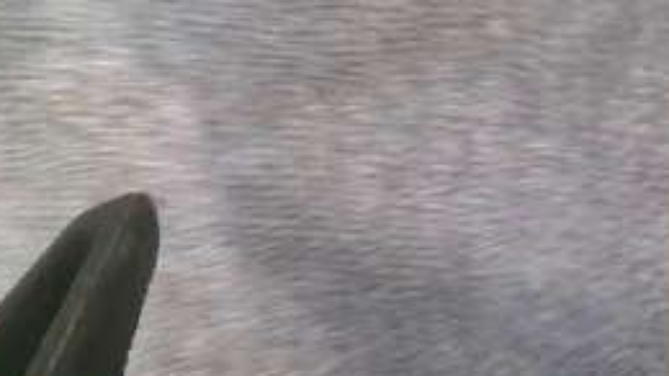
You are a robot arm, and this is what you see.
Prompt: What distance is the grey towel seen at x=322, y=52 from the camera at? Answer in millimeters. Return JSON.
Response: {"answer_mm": 138}

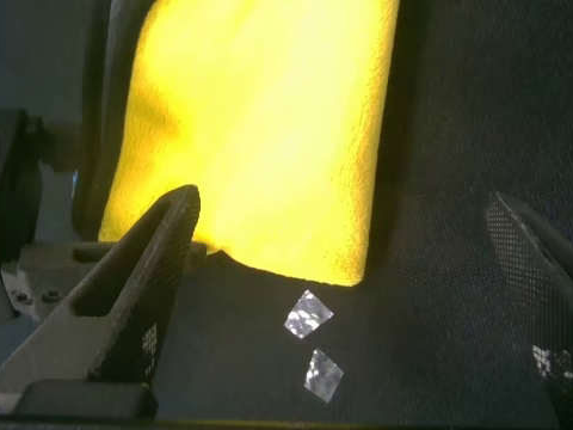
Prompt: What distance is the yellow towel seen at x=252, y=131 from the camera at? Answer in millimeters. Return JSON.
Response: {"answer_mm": 224}

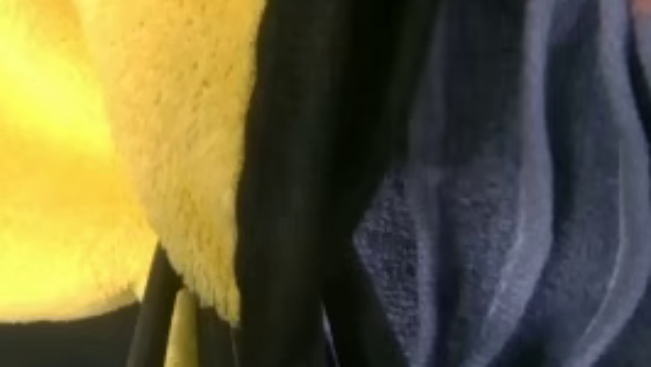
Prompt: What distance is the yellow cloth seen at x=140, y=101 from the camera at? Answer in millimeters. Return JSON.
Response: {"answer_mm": 129}

